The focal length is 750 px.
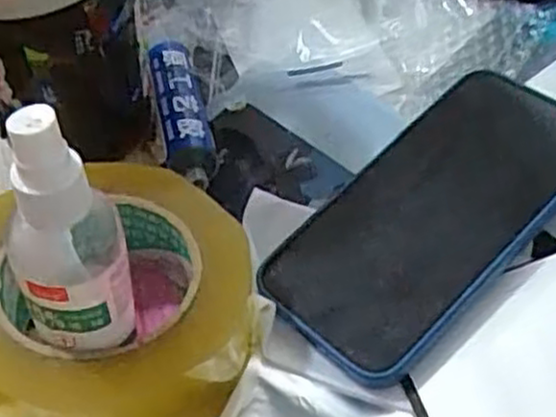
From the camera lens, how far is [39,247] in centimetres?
24.9

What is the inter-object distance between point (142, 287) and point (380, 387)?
0.419 feet

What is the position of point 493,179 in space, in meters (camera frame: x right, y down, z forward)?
(0.097, -0.013, 0.338)

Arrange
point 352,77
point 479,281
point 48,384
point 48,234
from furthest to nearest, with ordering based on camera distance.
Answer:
point 352,77
point 479,281
point 48,384
point 48,234

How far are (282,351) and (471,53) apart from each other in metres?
0.20

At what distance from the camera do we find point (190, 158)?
368mm

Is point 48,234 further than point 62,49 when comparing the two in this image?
No

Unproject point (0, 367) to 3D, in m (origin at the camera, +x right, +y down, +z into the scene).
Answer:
(-0.102, 0.058, 0.279)

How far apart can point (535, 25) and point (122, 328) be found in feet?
0.92

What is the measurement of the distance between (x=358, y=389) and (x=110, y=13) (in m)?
0.19

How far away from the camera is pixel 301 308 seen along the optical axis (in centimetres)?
32.3

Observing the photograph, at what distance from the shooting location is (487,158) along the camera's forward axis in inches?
13.65

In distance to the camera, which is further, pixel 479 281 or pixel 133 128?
pixel 133 128

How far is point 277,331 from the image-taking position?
0.32 meters

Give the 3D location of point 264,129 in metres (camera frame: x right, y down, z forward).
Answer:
(-0.007, -0.042, 0.398)

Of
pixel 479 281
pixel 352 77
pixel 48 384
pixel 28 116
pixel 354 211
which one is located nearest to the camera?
pixel 28 116

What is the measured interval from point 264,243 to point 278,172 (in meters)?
0.05

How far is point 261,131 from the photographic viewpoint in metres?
0.40

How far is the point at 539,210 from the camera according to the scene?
32.5cm

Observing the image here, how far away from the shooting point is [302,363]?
316 mm

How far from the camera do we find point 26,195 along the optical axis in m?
0.23

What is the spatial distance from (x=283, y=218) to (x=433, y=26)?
152 millimetres

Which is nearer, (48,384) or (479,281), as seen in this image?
(48,384)
